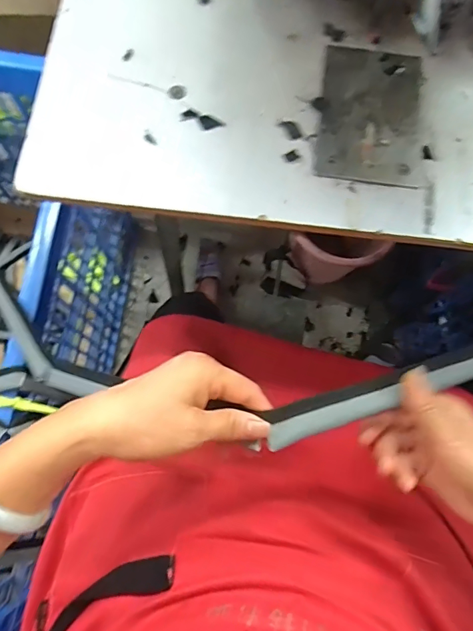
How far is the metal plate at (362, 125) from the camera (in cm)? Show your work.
Opposite edges: (368, 49), (369, 184)
True span ≈ 12.3 cm
Span in the image = √((369 − 368)² + (184 − 49)²) = 135 px
Focal length ≈ 440 px
Distance = focal length × true span / span in the image = 440 × 12.3 / 135 = 40.1 cm
